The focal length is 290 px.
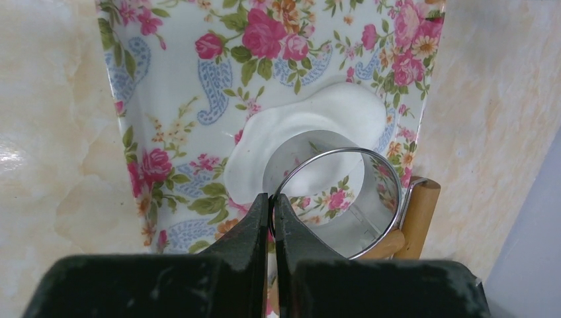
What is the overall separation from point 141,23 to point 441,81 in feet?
0.798

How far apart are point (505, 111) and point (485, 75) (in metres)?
0.085

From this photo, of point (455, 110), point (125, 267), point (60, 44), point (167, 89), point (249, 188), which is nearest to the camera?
point (125, 267)

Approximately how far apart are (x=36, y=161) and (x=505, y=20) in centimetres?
38.0

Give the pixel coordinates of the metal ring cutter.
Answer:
[297,152]

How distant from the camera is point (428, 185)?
265 millimetres

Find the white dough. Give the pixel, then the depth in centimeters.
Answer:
(317, 112), 17.9 centimeters

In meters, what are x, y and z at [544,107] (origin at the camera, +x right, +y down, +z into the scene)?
(0.371, -0.075, 0.397)

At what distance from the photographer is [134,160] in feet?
0.433

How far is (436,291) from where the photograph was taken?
0.032 metres

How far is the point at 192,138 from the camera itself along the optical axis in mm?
154

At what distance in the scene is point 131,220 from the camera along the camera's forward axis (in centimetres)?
15.5

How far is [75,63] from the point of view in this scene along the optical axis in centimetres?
11.9

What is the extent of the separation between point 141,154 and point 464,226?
0.427m

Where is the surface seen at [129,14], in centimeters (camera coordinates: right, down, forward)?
(-6.4, -6.2, 12.0)

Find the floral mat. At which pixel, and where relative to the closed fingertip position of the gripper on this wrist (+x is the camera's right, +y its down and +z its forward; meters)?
(185,67), offset (-0.043, -0.066, -0.010)

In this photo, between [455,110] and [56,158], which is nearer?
[56,158]

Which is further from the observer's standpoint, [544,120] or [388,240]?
[544,120]

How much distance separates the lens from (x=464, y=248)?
432 millimetres

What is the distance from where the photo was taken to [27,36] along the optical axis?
0.109 metres
